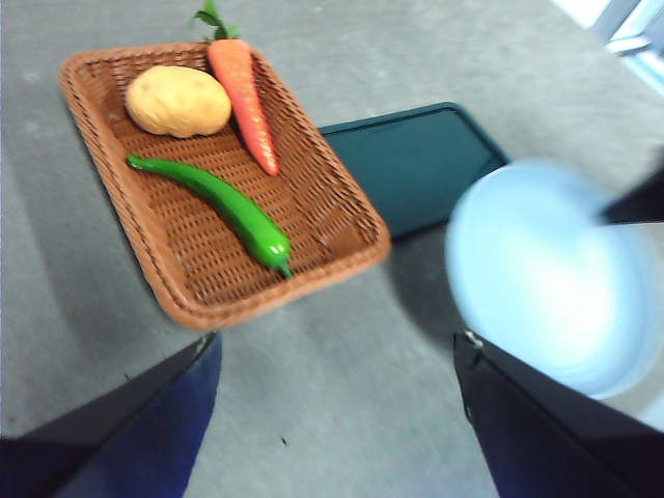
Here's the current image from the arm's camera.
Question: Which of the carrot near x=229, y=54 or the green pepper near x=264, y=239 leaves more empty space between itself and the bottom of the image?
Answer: the carrot

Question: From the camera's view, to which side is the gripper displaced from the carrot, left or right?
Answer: right

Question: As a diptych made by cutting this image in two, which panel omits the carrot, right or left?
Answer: right

